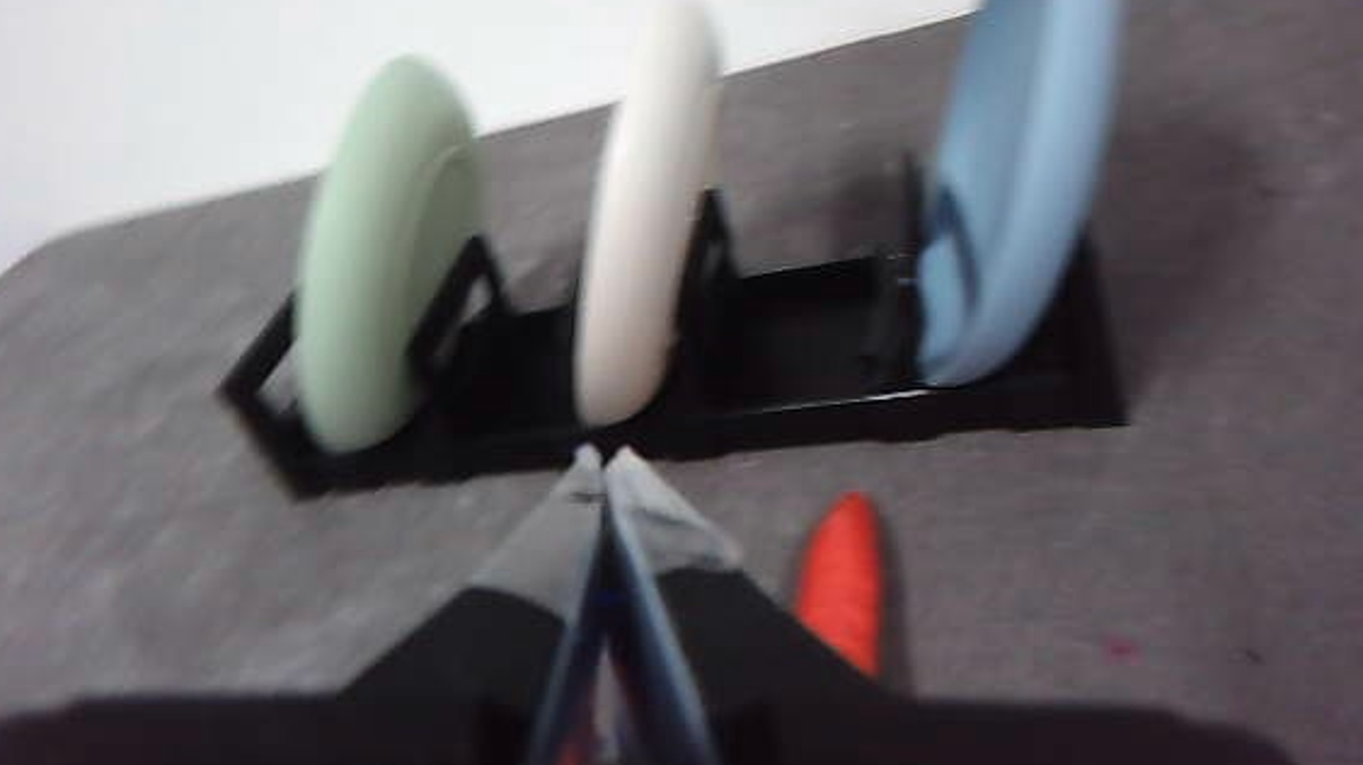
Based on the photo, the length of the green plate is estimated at 174 millimetres.
